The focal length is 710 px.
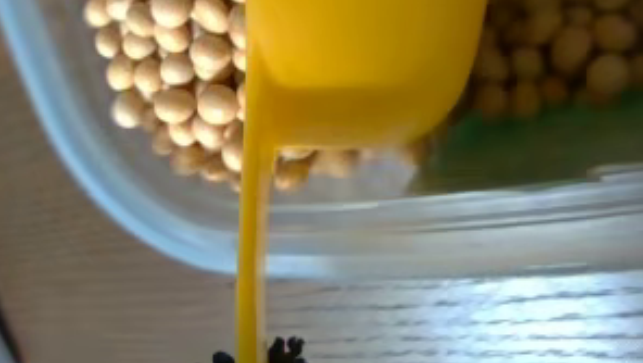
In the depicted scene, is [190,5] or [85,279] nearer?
[190,5]

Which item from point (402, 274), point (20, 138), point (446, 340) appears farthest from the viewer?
point (20, 138)

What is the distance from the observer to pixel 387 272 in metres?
0.113

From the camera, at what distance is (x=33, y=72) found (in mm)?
125

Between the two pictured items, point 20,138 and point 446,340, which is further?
point 20,138

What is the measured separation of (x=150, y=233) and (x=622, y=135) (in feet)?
0.259

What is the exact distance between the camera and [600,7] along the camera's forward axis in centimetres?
11.7

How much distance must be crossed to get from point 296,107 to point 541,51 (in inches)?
2.20

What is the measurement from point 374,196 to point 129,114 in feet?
0.161

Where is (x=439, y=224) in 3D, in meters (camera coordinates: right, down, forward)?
(0.017, 0.007, 0.110)

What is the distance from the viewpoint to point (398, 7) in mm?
85

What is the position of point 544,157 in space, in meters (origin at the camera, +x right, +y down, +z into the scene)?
(0.034, -0.004, 0.113)

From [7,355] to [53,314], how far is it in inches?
1.45

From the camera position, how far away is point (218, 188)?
0.432ft

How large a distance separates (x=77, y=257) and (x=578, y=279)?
0.549 feet

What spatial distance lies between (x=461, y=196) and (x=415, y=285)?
9.1cm

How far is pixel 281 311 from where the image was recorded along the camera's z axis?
0.221 metres

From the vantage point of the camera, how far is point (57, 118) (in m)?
0.127

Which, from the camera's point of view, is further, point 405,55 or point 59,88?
point 59,88

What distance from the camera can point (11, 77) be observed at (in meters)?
0.229

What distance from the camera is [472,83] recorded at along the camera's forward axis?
130 millimetres

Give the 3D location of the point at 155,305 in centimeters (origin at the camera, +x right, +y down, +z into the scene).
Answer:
(-5.9, 4.4, 24.4)

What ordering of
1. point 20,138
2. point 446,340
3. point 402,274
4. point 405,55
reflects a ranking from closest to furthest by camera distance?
point 405,55, point 402,274, point 446,340, point 20,138
